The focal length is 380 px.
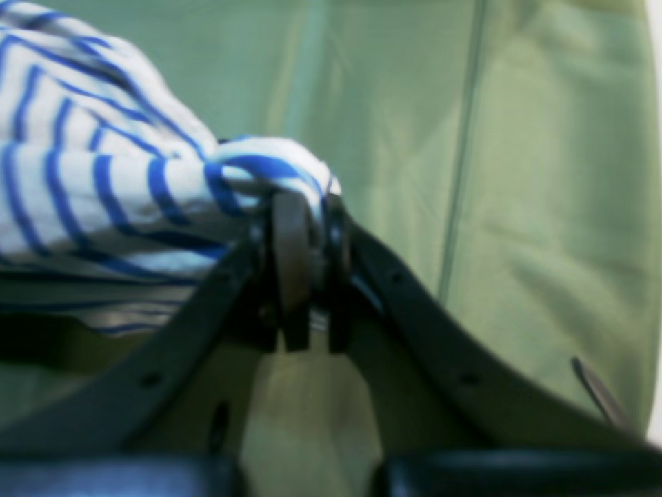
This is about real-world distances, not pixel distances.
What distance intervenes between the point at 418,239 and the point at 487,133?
0.103 metres

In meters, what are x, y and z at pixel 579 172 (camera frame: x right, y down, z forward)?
(0.193, -0.059, 0.302)

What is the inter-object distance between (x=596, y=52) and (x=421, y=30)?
6.12 inches

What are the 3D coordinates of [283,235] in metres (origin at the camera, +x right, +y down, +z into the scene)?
(-0.012, -0.003, 0.095)

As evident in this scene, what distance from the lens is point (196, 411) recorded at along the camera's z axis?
0.061m

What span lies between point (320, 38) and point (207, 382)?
28.2 centimetres

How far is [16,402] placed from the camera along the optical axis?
19.7 centimetres

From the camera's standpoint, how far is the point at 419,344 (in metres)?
0.066

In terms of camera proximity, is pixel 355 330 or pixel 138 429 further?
pixel 355 330

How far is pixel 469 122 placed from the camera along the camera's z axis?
293mm

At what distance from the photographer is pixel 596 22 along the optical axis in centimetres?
33.7

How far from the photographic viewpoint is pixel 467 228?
0.915 ft

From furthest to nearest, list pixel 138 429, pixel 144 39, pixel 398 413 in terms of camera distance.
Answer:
pixel 144 39
pixel 398 413
pixel 138 429

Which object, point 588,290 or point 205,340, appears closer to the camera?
point 205,340

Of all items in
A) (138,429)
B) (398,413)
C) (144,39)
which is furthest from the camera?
(144,39)

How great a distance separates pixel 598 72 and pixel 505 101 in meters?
0.094

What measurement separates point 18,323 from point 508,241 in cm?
32.0

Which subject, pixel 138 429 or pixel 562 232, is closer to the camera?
pixel 138 429

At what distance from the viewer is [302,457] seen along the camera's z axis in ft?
0.744

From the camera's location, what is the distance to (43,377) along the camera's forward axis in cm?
20.2

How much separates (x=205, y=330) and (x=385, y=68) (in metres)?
0.274

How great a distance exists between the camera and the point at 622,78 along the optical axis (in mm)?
326

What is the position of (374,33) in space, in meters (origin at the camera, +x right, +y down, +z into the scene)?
(0.033, -0.165, 0.292)
